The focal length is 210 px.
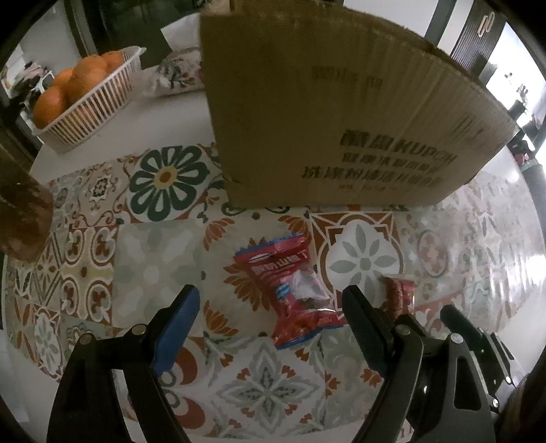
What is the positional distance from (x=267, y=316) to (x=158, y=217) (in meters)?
0.132

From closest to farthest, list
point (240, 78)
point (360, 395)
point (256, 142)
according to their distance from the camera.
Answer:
1. point (240, 78)
2. point (256, 142)
3. point (360, 395)

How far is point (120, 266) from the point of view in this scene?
15.9 centimetres

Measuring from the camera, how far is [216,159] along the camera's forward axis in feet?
0.669

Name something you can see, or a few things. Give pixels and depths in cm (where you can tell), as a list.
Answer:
- cardboard box (341, 112): 8.5 cm
- brown vase (20, 211)
- floral tissue pack (177, 73): 21.1 cm

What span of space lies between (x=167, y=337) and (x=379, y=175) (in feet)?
0.538

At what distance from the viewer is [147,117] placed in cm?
23.1

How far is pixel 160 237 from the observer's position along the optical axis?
0.172 metres

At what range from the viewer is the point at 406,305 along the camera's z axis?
0.462 ft

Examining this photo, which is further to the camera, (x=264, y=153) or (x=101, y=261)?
(x=101, y=261)

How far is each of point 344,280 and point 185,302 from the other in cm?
12.7

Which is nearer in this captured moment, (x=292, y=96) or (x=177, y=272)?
(x=292, y=96)

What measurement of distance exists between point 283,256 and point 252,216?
2.02 inches

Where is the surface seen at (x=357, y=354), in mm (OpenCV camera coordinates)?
(73, 104, 144)

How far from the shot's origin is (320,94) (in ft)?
0.246

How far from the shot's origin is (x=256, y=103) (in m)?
0.079

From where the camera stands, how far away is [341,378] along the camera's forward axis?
0.447 feet

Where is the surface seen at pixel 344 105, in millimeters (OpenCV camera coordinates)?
(34, -59, 80)
